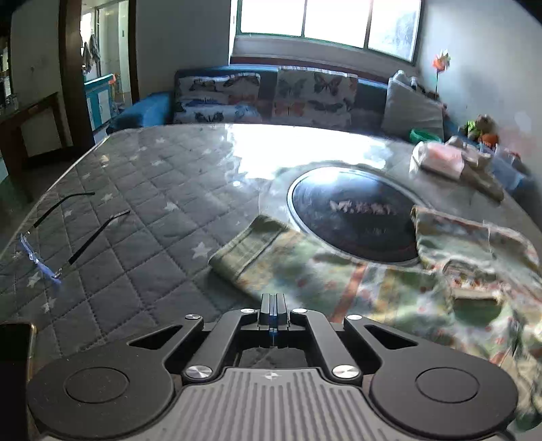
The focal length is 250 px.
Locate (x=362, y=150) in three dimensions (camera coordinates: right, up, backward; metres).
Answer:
(0.212, 0.206, -0.540)

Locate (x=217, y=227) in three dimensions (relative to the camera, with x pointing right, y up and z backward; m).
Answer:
(-0.067, 0.013, -0.305)

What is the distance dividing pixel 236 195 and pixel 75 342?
285 mm

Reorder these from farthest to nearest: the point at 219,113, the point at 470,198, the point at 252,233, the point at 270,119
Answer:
the point at 270,119, the point at 219,113, the point at 470,198, the point at 252,233

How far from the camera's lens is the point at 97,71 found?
8.104ft

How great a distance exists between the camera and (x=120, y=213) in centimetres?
31.2

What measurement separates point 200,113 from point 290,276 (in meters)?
1.573

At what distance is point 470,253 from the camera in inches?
11.74

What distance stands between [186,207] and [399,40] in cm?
317.3

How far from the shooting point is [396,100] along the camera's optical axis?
1.617m

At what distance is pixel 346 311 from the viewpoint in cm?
22.2

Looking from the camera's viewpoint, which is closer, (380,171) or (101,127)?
(380,171)

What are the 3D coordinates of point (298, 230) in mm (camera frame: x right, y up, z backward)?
(33, 10, -313)

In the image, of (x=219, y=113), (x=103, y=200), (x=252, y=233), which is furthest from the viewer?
(x=219, y=113)

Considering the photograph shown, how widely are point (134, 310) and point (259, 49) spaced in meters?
2.601

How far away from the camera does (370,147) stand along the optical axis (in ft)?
1.854

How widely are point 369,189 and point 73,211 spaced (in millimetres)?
499

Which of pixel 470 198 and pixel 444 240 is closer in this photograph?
pixel 444 240

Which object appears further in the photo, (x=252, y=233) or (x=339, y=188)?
(x=339, y=188)

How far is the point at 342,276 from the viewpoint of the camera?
0.251 meters

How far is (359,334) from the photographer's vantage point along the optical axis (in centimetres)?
7.5

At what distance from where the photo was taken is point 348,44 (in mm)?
2039

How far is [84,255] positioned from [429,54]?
3.238 meters
